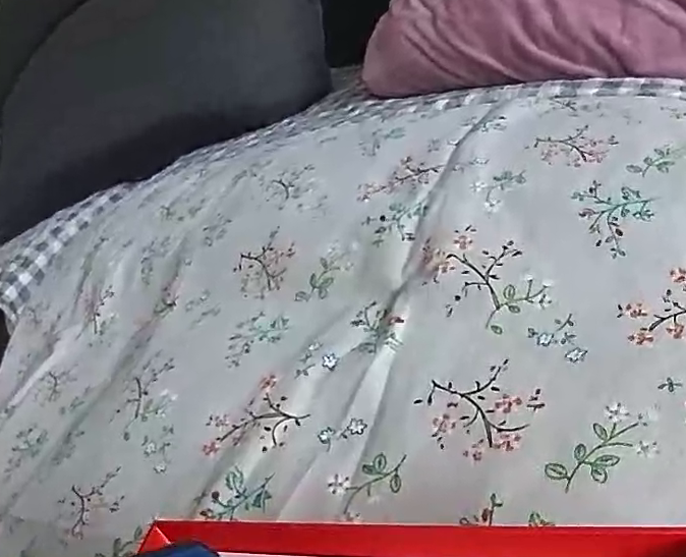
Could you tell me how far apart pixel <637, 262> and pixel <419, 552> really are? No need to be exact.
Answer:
198 mm
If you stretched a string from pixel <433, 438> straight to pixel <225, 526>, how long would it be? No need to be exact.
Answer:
105 mm
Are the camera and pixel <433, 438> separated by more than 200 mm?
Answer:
yes
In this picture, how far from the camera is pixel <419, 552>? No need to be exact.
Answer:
162 mm
